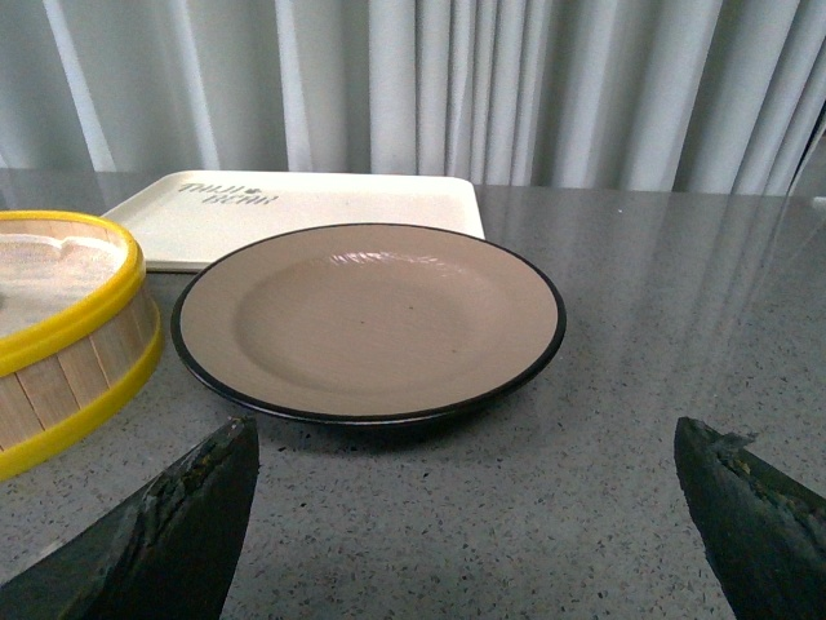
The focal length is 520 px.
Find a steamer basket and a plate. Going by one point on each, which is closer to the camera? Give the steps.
Steamer basket: at (58, 324), depth ~ 23.9 cm
Plate: at (368, 317), depth ~ 33.9 cm
Compare the depths: 23.9 < 33.9
Closer: steamer basket
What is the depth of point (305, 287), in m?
0.35
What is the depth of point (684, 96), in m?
0.61
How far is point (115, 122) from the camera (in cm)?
67.3
